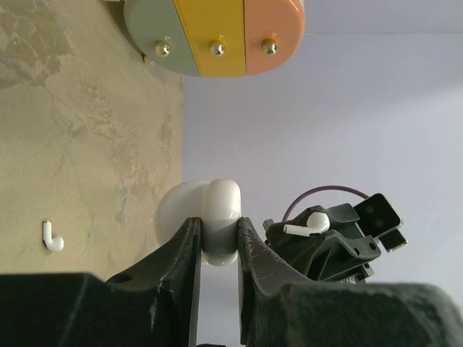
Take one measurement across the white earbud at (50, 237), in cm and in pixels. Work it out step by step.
True size ≈ 2.8 cm
Opposite edges: (42, 226), (60, 250)
Apparent size = √((60 - 42)² + (250 - 226)²) = 30 px
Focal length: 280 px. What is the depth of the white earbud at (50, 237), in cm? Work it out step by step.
Depth = focal length · true size / apparent size = 280 · 2.8 / 30 = 26.1 cm
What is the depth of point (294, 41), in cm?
38.8
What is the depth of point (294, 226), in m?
0.200
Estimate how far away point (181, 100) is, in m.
0.740
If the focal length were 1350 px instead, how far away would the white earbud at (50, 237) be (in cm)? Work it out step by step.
Depth = focal length · true size / apparent size = 1350 · 2.8 / 30 = 126.0 cm
